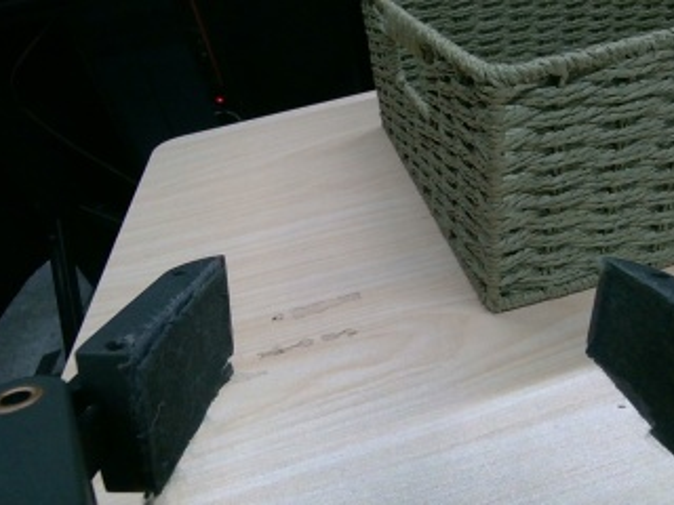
140 millimeters — is the pale wood-grain tabletop at (x=335, y=348) closer than that to the camera? (yes/no)
No

Which is further off, the point at (x=270, y=476) or the point at (x=658, y=472)? Tell me briefly.
The point at (x=270, y=476), it's more distant.

Along the viewing direction, how far away is the point at (x=112, y=171)? Tell me briefly.
Around 1133 millimeters.

what depth is the point at (x=323, y=32) at
Tell me briefly.
Maybe 1101 millimeters.

i need the depth for the point at (x=397, y=472)
Tell me briefly.
Maybe 180 millimeters.

Find the distance between the point at (x=112, y=171) and the pale wood-grain tabletop at (x=335, y=348). Tell me briefly.
roughly 1071 millimeters

camera to the point at (x=590, y=51) distance pls
Tell me briefly.
Looks like 162 millimeters.

Less than 380 millimeters between the lens and the point at (x=491, y=165)? (yes/no)
Yes

